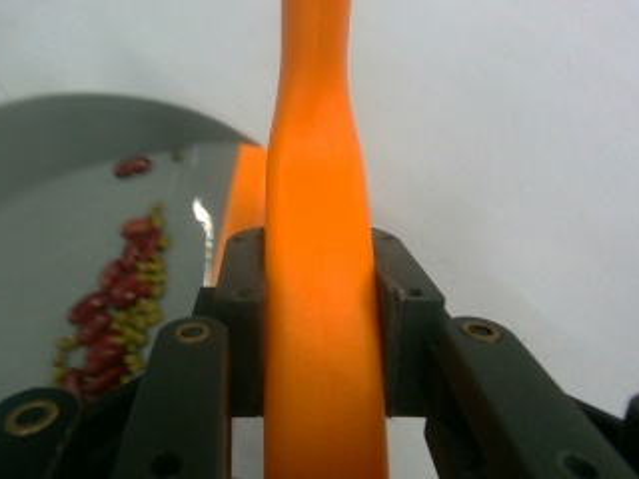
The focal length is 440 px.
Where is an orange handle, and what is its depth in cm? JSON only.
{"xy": [326, 418], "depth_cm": 7.5}
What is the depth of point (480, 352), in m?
0.065
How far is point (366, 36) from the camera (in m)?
0.220
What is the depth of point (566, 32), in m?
0.213
